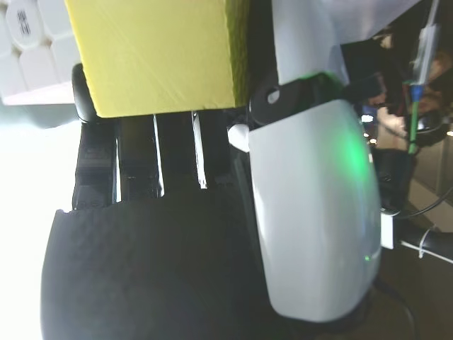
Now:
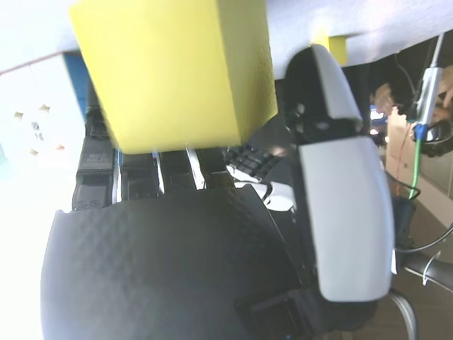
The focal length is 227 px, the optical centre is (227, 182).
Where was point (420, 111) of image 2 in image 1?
[417, 71]
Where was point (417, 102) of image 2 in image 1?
[414, 61]
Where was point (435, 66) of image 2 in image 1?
[432, 24]
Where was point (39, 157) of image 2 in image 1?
[22, 59]
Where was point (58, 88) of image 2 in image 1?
out of view
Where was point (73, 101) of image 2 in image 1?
out of view
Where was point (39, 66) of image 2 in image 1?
out of view
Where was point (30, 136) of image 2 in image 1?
[13, 33]
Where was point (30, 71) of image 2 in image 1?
out of view
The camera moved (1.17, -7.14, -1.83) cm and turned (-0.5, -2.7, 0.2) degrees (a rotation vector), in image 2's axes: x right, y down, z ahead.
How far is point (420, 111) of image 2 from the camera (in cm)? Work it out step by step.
Match in image 1: (417, 71)
Lens distortion: too large to triangulate
Depth: about 36.4 cm
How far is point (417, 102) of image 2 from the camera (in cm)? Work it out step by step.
Match in image 1: (414, 61)
Lens distortion: too large to triangulate
Depth: about 36.5 cm
